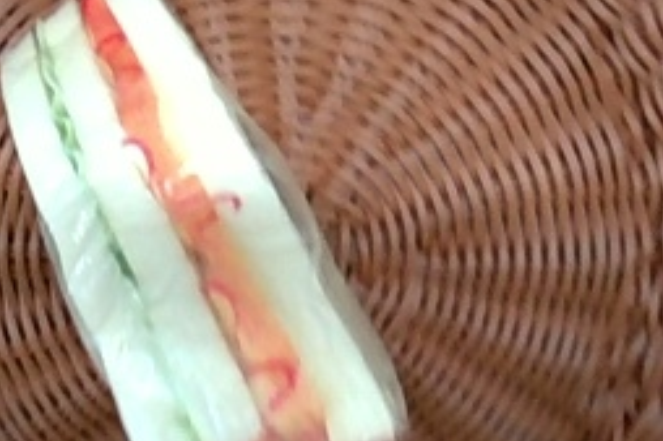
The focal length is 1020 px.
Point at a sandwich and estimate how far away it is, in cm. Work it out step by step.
Position in the image: (197, 306)
Endpoints: (77, 326), (305, 205)
Size in the image = √((305 - 77)² + (326 - 205)²) = 258 px
Real size ≈ 5.5 cm
Distance from the camera = focal length · real size / size in the image = 1020 · 5.5 / 258 = 21.7 cm
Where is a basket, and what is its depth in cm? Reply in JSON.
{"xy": [588, 212], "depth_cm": 29.0}
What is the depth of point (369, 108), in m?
0.284
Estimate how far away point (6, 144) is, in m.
0.283
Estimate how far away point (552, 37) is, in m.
0.280
